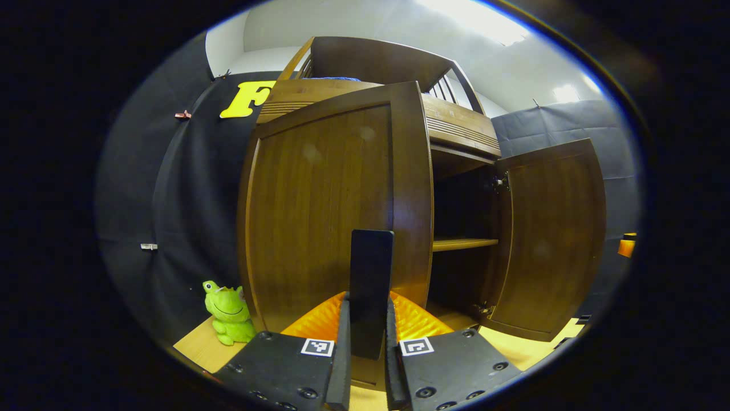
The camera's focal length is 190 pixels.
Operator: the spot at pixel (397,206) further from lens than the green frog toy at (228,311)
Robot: Nope
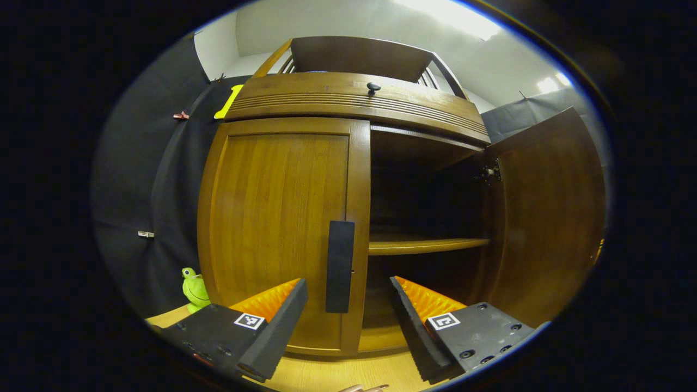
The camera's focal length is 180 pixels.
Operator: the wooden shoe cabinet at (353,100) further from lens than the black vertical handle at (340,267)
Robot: Yep
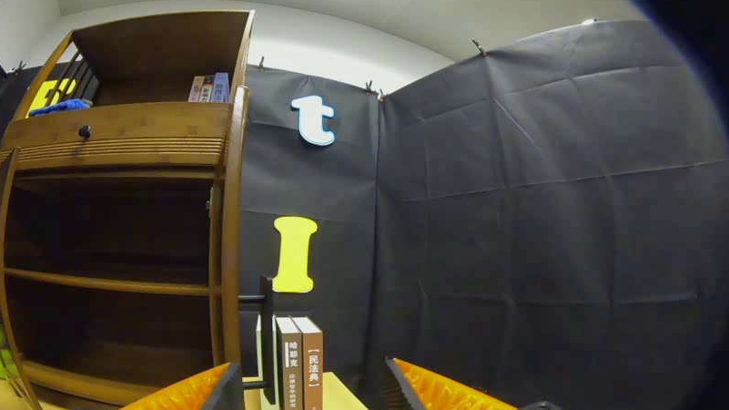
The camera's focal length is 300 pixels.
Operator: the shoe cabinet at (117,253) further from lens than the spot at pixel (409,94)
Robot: Nope
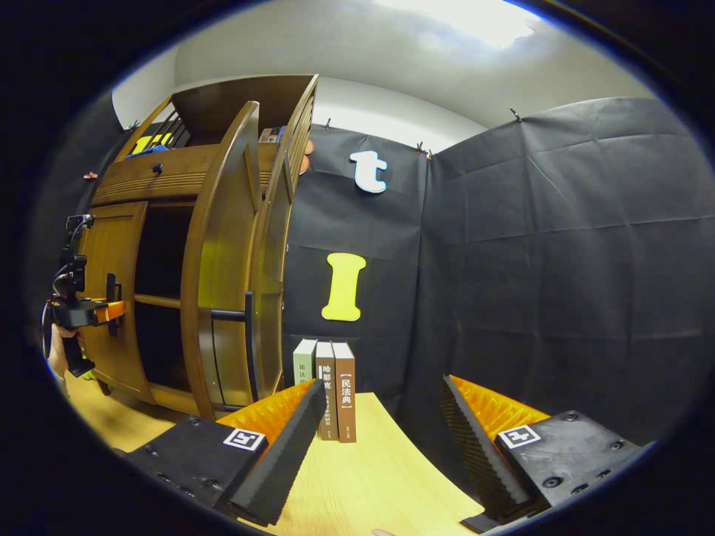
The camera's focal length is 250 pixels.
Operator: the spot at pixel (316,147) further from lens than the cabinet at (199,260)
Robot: Yep
